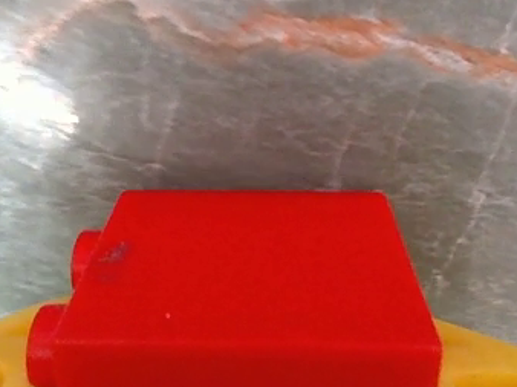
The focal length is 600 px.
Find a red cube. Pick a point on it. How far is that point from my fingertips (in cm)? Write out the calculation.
Where the fingertips would meet: pixel (244, 336), depth ≈ 9.3 cm
Red cube: pixel (243, 337), depth ≈ 6.0 cm
Ahead = object depth − fingertip depth = 6.0 − 9.3 = -3.3 cm
Right of the fingertips ≈ 0.0 cm
Down from the fingertips ≈ -1.3 cm
Total distance = √(ahead² + right² + down²) = √((-3.3)² + 0.0² + (-1.3)²) = 3.5 cm
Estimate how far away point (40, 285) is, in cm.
9.9
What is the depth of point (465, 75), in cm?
8.4
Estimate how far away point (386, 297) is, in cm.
6.5
